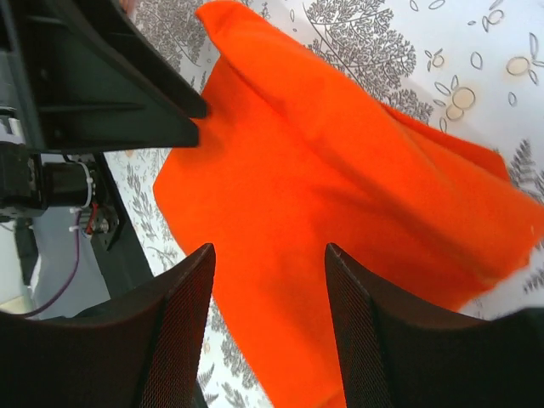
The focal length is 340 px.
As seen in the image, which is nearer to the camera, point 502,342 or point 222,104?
point 502,342

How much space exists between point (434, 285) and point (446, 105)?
9.1 centimetres

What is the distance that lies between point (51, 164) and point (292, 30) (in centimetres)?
37.2

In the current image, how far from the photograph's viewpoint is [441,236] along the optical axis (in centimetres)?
15.3

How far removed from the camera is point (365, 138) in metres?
0.167

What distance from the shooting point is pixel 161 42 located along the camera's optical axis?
0.355m

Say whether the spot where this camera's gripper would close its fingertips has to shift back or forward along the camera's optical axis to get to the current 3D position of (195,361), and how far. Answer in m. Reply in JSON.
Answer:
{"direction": "back", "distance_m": 0.039}

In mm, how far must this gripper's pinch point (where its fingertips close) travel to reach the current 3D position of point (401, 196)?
69

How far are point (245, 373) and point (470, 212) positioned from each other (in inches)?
8.68

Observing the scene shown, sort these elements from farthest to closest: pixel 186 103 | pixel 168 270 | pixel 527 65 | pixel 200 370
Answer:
pixel 200 370, pixel 186 103, pixel 527 65, pixel 168 270

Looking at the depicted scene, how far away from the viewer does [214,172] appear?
252 millimetres

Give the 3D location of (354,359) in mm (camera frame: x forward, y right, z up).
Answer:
(94, 23, -43)

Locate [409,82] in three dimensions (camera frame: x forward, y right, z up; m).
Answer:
(0.181, 0.075, 0.068)

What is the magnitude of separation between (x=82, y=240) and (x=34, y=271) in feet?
1.127

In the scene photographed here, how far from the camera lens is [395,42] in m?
0.186

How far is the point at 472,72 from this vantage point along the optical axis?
16.1 centimetres

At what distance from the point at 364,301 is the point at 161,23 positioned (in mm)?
374

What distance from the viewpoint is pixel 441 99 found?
171 millimetres

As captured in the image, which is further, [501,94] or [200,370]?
[200,370]

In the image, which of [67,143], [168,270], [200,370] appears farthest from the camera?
[200,370]

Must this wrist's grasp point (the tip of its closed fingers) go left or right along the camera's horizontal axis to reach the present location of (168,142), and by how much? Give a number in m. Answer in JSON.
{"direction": "left", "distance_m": 0.058}

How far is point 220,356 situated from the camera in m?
0.300

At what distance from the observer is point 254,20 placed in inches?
8.24

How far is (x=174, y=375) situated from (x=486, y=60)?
18.5 centimetres

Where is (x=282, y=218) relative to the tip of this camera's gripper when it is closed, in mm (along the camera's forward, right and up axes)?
(68, 8, 12)

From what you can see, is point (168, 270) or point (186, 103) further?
point (186, 103)

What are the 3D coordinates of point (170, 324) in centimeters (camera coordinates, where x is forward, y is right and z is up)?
(8.4, -2.6, -2.9)
